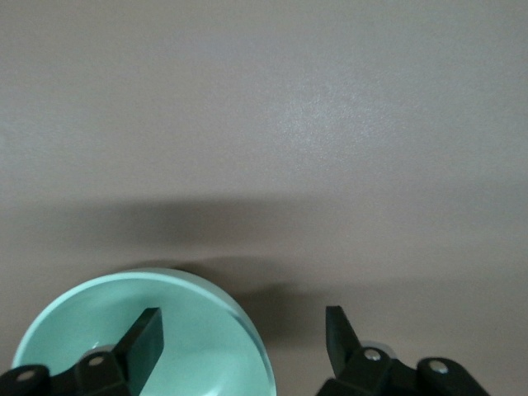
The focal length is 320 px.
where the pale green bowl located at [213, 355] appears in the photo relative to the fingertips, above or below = Below.
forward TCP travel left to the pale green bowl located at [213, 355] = 34 mm.
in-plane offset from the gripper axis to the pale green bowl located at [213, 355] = 23 mm to the left, then 44 mm down.
